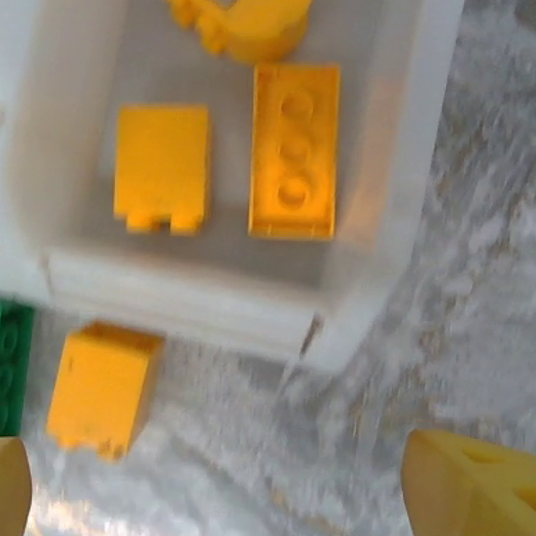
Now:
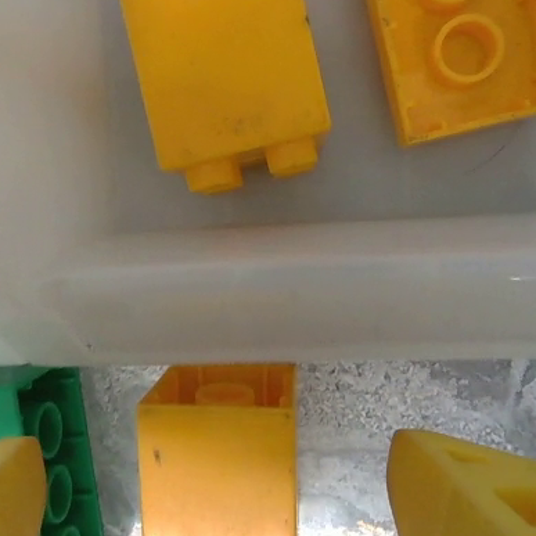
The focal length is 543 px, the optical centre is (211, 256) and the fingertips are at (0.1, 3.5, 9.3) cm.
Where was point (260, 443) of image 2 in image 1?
[128, 369]
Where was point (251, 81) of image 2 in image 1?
[170, 182]
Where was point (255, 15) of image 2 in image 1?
[181, 150]
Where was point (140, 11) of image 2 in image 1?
[126, 132]
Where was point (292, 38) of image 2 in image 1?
[196, 165]
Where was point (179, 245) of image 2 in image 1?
[113, 254]
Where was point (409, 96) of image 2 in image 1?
[256, 211]
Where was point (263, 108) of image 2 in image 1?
[173, 196]
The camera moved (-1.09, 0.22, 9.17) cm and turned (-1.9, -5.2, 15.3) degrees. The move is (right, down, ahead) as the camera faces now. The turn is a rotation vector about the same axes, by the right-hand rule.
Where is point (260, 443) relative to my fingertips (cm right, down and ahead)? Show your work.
Match in image 1: (128, 369)
Lens distortion: small
With the camera's turn undone = (128, 369) rotated by (1.9, 5.2, -15.3) degrees = (208, 361)
Shift in y = 361 - 443 = -82 px
Pixels from centre = 361 - 256 = 105 px
Depth = (focal length * move down - pixels from centre * move ahead) / shift = (543 * 0.22 - 105 * 9.17) / (-82) = (119.46 - 962.85) / (-82) = -843.39 / (-82) = 10.3 cm
Right of the camera = (x - centre x) * depth / focal length = (260 - 211) * 10.3 / 543 = 0.9 cm
Down from the camera = (y - centre y) * depth / focal length = (443 - 256) * 10.3 / 543 = 3.5 cm
From the fingertips = (right, down, depth) - fingertips = (0.9, 3.5, 10.3) - (0.1, 3.5, 9.3) = (0.8, 0.0, 1.0) cm
Between the fingers? maybe
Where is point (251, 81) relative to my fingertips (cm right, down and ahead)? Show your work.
Match in image 1: (170, 182)
Lens distortion: small
With the camera's turn undone = (170, 182) rotated by (1.9, 5.2, -15.3) degrees = (198, 171)
Shift in y = 171 - 81 = 90 px
Pixels from centre = 171 - 256 = -85 px
Depth = (focal length * move down - pixels from centre * move ahead) / shift = (543 * 0.22 - (-85) * 9.17) / 90 = (119.46 - (-779.45)) / 90 = 898.91 / 90 = 10.0 cm
Right of the camera = (x - centre x) * depth / focal length = (251 - 211) * 10.0 / 543 = 0.7 cm
Down from the camera = (y - centre y) * depth / focal length = (81 - 256) * 10.0 / 543 = -3.2 cm
From the fingertips = (right, down, depth) - fingertips = (0.7, -3.2, 10.0) - (0.1, 3.5, 9.3) = (0.6, -6.7, 0.7) cm
Between the fingers? no
